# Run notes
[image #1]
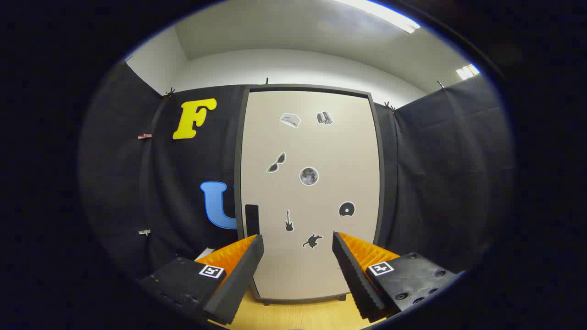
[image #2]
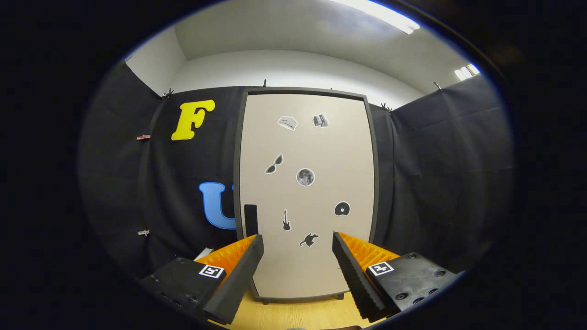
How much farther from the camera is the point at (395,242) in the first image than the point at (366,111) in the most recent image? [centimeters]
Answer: 50.0 cm
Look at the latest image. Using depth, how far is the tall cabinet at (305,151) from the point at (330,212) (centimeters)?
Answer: around 18.2 cm
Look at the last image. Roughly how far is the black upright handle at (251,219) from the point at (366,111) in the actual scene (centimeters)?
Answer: around 47.2 cm
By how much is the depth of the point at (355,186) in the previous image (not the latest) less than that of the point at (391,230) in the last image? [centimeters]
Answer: 61.5 cm
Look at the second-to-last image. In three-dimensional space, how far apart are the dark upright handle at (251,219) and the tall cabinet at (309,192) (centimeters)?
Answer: around 15.3 cm
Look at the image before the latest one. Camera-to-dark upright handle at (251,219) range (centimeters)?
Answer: around 32.4 cm
